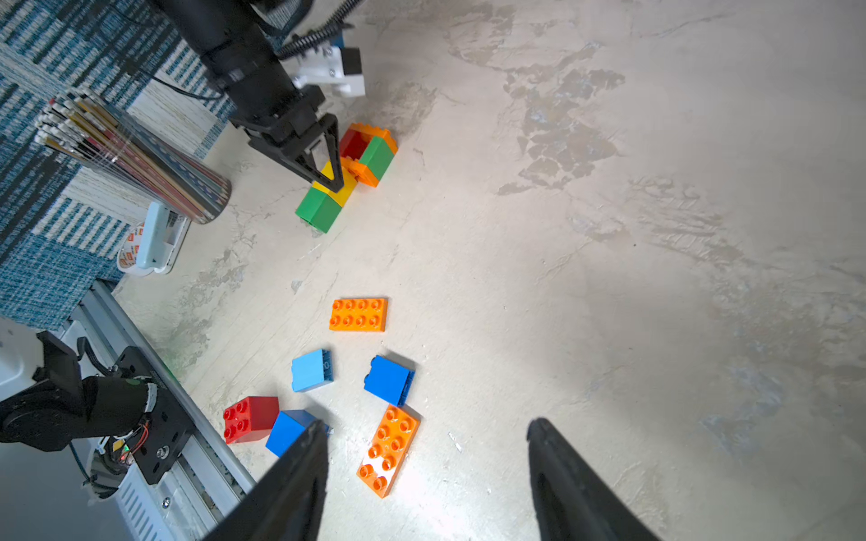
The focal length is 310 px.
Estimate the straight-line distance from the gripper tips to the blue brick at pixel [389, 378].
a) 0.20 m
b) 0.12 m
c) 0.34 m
a) 0.20 m

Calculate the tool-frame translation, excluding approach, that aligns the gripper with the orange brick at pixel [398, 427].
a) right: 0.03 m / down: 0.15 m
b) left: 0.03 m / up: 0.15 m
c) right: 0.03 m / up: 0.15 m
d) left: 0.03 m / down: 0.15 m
d) left: 0.03 m / down: 0.15 m

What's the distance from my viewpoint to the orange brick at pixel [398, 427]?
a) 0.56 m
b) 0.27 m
b) 0.27 m

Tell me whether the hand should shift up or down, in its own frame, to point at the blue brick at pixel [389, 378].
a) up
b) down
b) down

